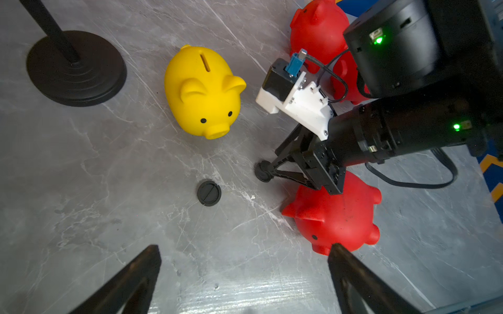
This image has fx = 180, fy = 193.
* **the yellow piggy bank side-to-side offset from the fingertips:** Left: 0.048 m.
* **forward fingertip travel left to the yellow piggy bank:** 0.147 m.
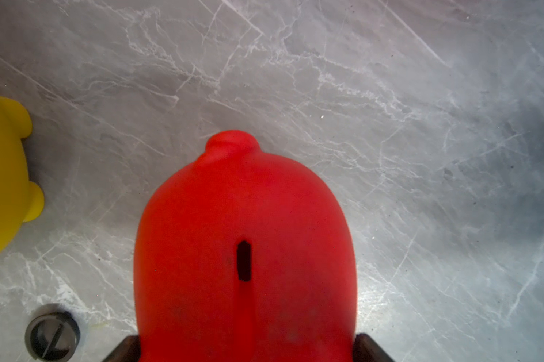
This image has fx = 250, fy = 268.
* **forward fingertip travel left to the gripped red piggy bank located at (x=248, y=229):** 0.006 m.
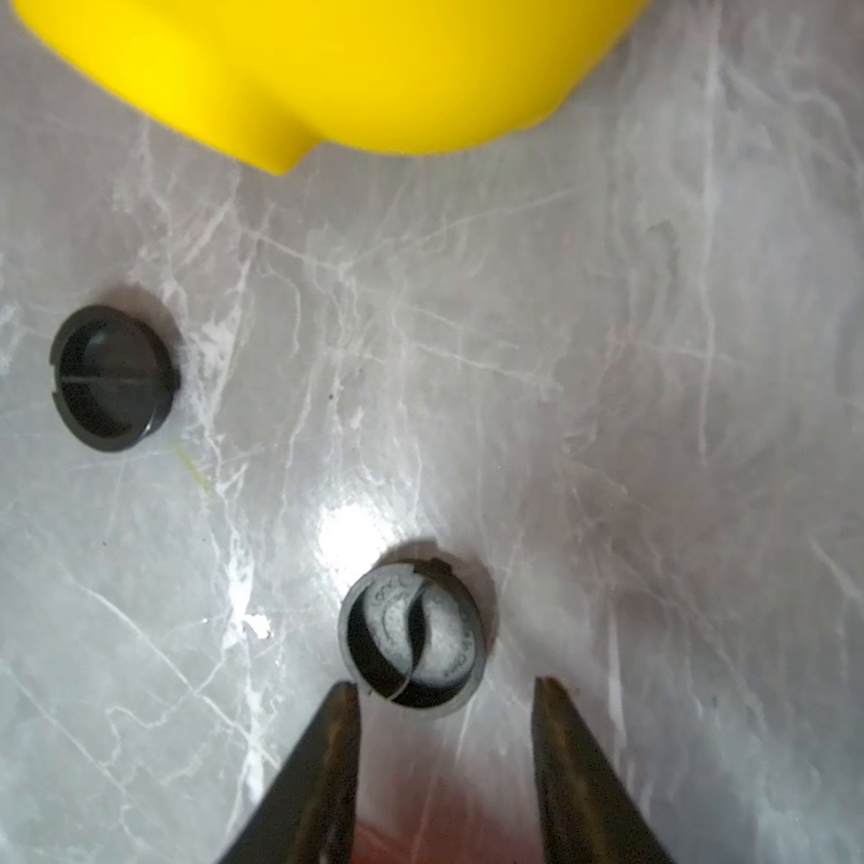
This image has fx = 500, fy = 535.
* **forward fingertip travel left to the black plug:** 0.024 m.
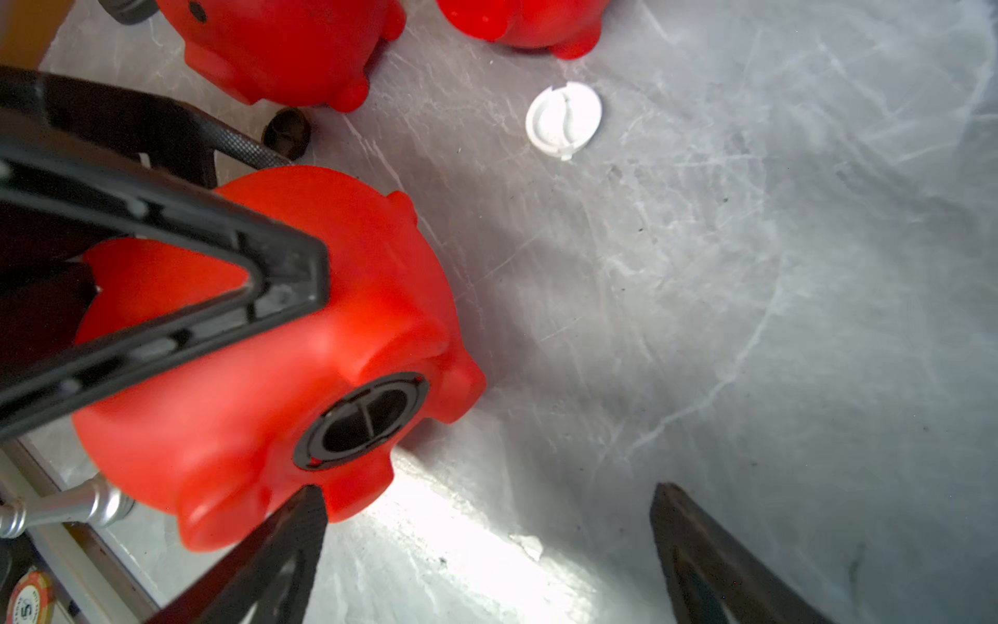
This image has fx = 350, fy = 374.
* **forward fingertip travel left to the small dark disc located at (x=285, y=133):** 0.189 m.
